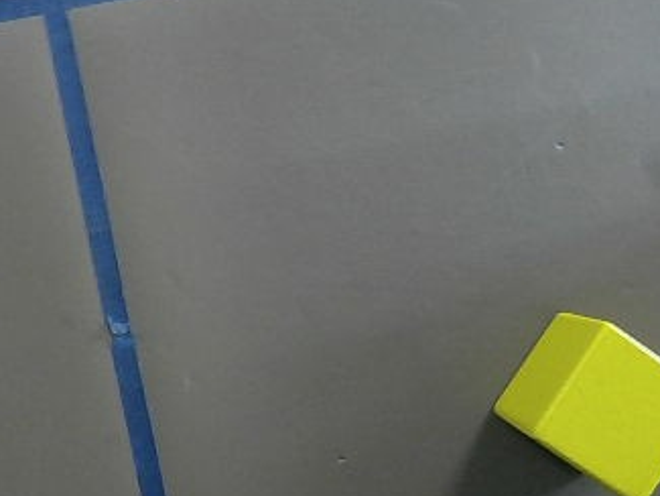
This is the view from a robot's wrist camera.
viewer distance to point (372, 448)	0.362 m
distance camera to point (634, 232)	0.372 m
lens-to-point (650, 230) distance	0.373 m
